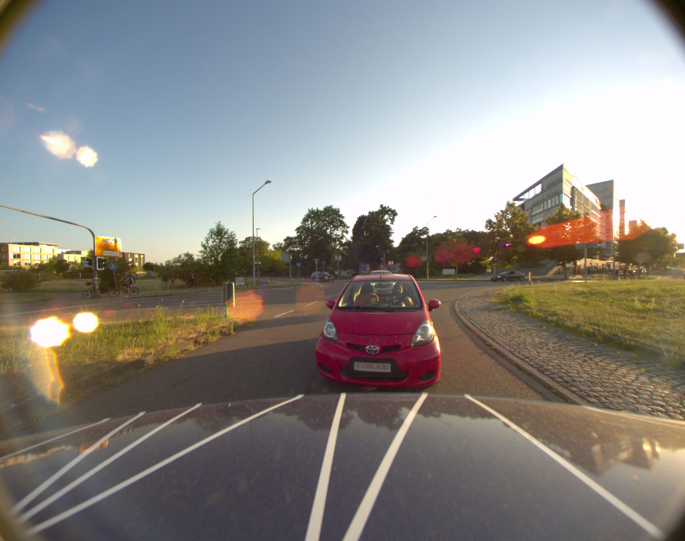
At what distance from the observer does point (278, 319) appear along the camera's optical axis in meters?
8.61

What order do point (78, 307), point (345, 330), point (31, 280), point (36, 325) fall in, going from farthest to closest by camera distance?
1. point (31, 280)
2. point (78, 307)
3. point (36, 325)
4. point (345, 330)

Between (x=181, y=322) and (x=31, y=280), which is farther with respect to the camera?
(x=31, y=280)

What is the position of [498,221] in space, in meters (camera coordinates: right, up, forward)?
(27.57, 9.21, 42.84)

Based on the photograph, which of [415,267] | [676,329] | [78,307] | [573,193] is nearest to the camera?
[676,329]

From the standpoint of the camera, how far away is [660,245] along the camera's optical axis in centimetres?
4666

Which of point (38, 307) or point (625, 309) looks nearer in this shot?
point (625, 309)

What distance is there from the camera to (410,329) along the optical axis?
3143 mm

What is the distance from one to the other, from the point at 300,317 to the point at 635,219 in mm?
87729

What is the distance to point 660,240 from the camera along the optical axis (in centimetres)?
4824

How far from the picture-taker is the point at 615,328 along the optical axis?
208 inches

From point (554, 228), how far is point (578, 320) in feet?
148

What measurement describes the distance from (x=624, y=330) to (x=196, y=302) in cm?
1759

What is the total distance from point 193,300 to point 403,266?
48.1 metres

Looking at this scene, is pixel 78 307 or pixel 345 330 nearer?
pixel 345 330

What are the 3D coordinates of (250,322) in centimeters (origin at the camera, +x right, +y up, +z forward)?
(-291, -154, 752)

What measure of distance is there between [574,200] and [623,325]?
90.2 m

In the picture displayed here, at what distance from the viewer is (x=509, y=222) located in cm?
4005

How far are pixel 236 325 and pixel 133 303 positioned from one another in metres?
12.8

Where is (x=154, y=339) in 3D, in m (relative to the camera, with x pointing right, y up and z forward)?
(-4.17, -1.45, 5.30)

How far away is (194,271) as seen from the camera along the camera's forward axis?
2625 cm

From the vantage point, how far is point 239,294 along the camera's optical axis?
1985cm

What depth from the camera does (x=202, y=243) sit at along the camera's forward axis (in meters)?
28.6
